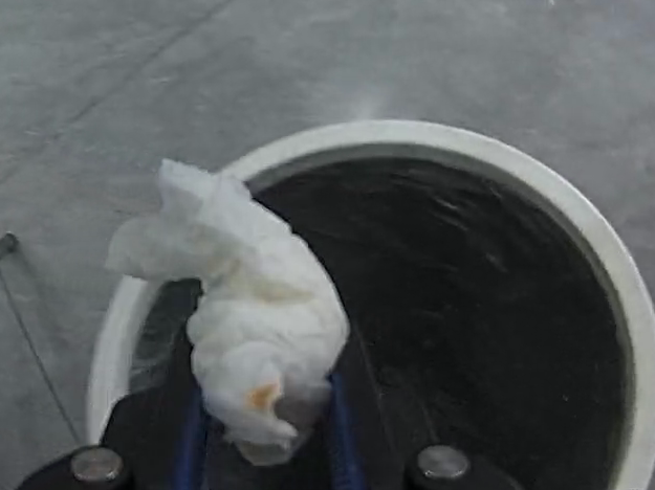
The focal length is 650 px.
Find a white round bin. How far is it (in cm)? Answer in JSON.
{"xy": [470, 152], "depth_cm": 27.5}
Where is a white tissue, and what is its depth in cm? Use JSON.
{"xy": [271, 327], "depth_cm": 10.5}
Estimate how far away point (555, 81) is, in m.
0.570
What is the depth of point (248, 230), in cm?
11.7
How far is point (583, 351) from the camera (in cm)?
26.1
